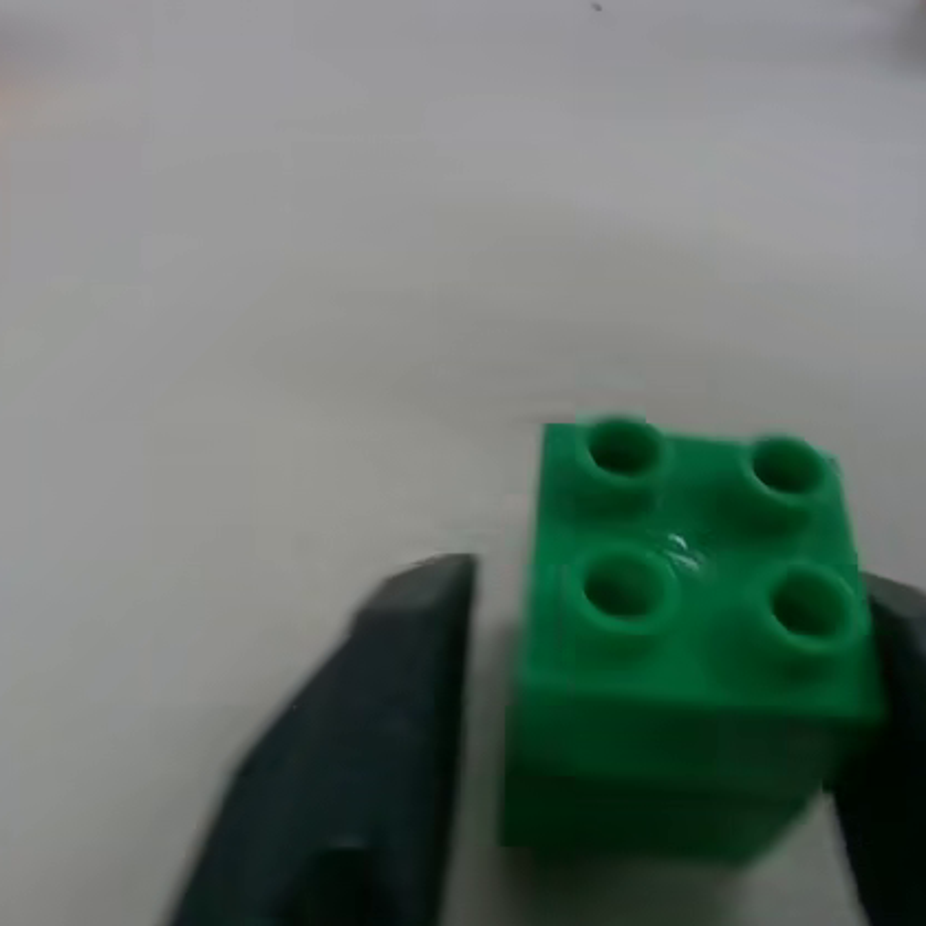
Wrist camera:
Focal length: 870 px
Locate the studded green cube and estimate the distance from the camera (meters). Answer: x=686, y=664, 0.076 m
